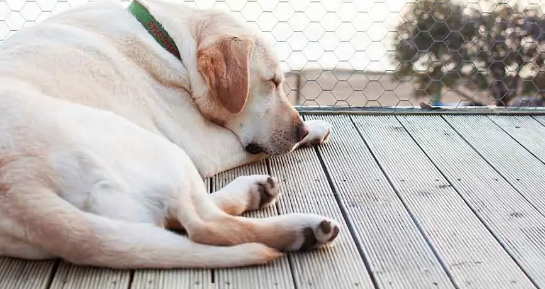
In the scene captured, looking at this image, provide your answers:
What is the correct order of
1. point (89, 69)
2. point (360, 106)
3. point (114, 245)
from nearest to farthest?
point (114, 245) < point (89, 69) < point (360, 106)

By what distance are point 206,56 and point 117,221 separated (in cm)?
86

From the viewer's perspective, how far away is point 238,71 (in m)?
2.50

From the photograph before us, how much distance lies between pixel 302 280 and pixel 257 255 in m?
0.11

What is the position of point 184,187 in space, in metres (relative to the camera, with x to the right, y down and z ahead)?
(-0.20, 0.10, 1.91)

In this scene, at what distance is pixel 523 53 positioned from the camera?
4043mm

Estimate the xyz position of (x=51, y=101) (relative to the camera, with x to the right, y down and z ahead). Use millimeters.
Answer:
(-524, -103, 2027)

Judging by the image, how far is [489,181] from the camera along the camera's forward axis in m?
2.61

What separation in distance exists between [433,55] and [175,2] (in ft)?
5.76

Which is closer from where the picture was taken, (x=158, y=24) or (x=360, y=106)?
(x=158, y=24)

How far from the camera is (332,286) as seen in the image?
1.85 meters

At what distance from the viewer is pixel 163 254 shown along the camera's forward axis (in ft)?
5.94

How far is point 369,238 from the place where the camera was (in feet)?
6.95

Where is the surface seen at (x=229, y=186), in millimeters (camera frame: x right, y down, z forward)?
(-114, 109, 2270)

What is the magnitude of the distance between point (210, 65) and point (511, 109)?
4.94 ft

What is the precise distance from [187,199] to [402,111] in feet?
5.67

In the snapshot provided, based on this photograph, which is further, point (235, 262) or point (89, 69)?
point (89, 69)

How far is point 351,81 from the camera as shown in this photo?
13.1ft

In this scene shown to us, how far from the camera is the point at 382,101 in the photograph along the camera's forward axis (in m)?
4.02

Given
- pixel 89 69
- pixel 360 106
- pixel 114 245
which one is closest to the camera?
pixel 114 245

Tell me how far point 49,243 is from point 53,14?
1117mm

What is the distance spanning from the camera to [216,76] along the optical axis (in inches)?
98.9
